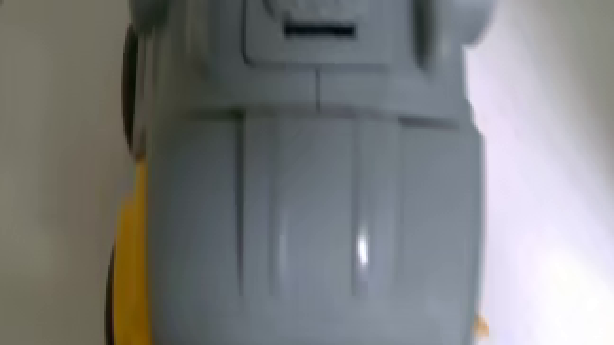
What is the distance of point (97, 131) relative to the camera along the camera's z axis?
0.136 metres

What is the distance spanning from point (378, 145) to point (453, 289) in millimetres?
18

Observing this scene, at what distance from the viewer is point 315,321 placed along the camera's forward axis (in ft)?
0.220

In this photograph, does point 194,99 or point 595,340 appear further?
point 595,340

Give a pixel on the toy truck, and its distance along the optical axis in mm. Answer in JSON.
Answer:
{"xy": [306, 156], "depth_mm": 69}

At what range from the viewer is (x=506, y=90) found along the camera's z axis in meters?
0.150

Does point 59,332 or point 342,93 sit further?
point 59,332

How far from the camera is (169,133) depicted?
0.233 ft

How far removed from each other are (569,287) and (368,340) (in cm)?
8.9

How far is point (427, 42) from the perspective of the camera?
73mm

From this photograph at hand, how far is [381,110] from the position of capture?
7.0 centimetres

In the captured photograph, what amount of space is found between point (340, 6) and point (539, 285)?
0.094 metres

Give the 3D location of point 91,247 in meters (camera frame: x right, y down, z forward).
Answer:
(-0.047, 0.016, 0.129)

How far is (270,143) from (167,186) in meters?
0.013

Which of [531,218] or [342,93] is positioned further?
[531,218]

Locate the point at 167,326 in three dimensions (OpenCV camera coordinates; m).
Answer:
(-0.016, 0.017, 0.068)

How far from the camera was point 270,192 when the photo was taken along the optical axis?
0.068 m

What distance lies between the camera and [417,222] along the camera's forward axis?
0.230 feet
